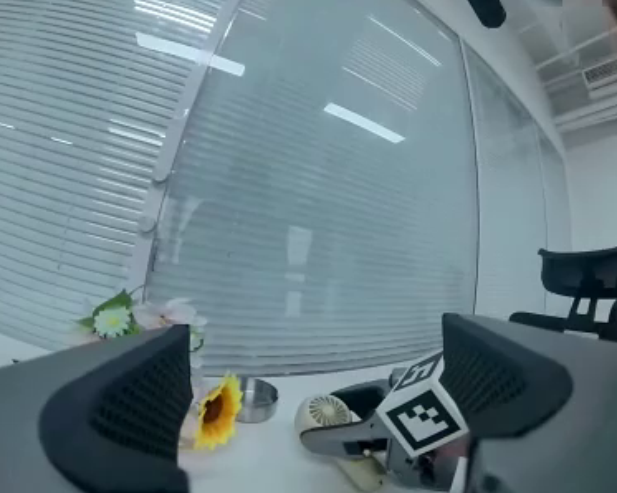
Looking through the camera, the surface at (121, 222) is about 16.2 inches away.
Looking through the camera, the surface at (488, 191) is about 38.0 inches away.
Looking through the camera, the surface at (209, 80) is about 18.3 inches away.
Looking through the camera, the surface at (172, 227) is about 18.1 inches away.
Looking through the camera, the surface at (278, 4) is about 20.5 inches away.
Looking through the camera, the surface at (363, 22) is about 26.0 inches away.
